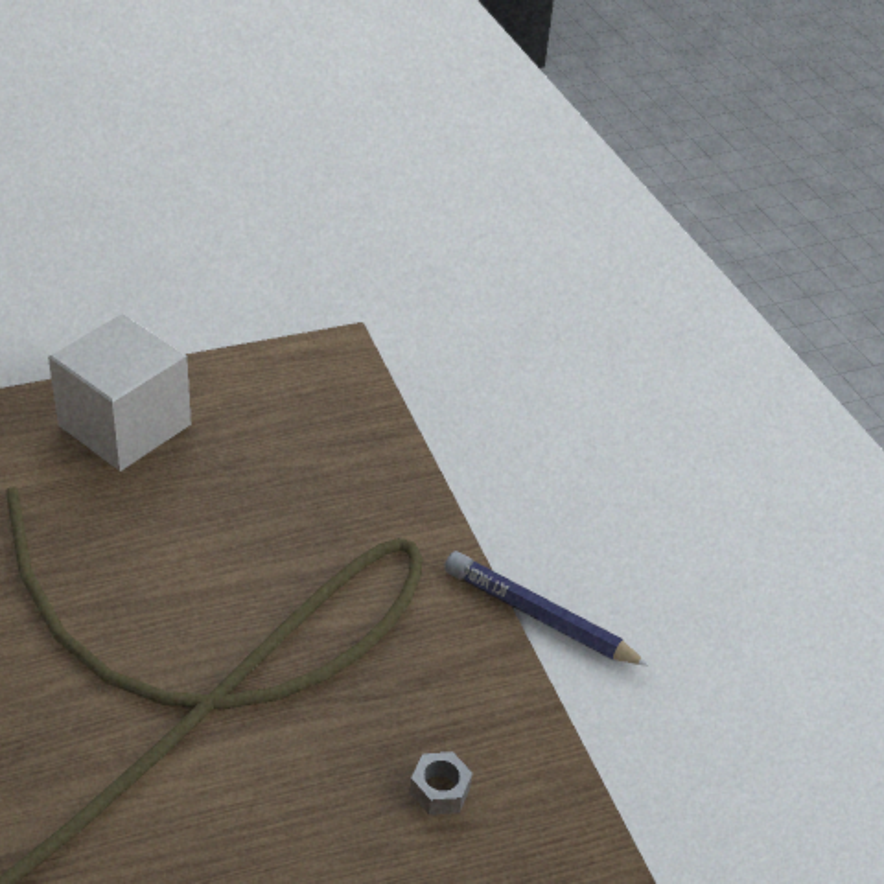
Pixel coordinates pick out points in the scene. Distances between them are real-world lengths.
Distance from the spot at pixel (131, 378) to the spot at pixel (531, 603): 195 millimeters
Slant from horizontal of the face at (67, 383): 89 degrees
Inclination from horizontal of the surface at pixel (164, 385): 90 degrees
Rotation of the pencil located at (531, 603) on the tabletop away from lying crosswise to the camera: 32 degrees
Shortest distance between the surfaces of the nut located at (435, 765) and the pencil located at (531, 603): 77 millimeters
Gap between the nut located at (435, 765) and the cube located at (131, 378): 198 millimeters
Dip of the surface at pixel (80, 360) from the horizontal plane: 0 degrees
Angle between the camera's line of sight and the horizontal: 43 degrees
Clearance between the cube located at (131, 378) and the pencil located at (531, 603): 142 millimeters
